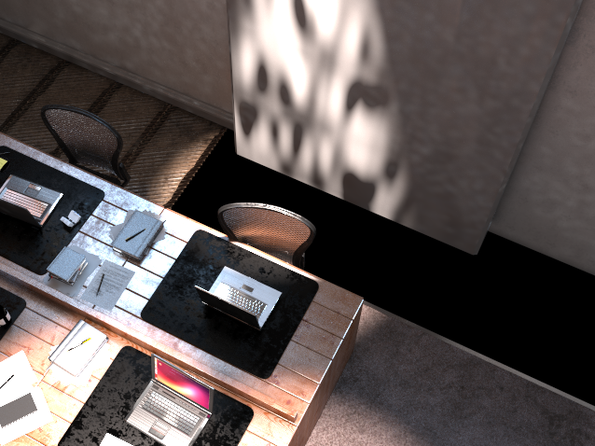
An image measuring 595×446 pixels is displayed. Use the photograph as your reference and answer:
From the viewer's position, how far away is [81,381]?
4.54 m

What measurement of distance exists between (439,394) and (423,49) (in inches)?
87.1

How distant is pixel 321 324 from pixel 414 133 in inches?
50.9

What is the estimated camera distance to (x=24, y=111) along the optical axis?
21.3ft

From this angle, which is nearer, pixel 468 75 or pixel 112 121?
pixel 468 75

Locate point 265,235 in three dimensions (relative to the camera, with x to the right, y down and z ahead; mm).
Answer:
(-196, 76, 5016)

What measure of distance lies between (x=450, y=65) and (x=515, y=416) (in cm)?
227

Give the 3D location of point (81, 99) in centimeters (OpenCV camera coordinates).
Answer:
(-174, -100, 658)

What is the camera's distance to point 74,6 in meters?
6.25

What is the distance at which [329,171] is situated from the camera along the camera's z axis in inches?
227

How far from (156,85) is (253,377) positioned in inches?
114

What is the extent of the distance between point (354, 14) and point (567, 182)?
1.80 metres

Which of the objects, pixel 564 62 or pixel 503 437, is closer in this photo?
pixel 564 62

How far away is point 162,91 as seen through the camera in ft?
21.4

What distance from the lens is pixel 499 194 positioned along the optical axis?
16.8 feet

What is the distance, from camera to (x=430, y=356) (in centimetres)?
548

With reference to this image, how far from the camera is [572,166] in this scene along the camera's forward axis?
5.13m

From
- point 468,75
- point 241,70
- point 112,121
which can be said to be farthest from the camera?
point 112,121

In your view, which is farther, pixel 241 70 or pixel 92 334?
pixel 241 70

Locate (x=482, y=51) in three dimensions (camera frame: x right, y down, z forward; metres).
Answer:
(0.95, -0.88, 4.30)

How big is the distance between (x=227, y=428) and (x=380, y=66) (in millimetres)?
2186

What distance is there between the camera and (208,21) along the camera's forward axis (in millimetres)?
5660

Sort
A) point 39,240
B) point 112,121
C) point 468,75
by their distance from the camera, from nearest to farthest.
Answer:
point 468,75, point 39,240, point 112,121
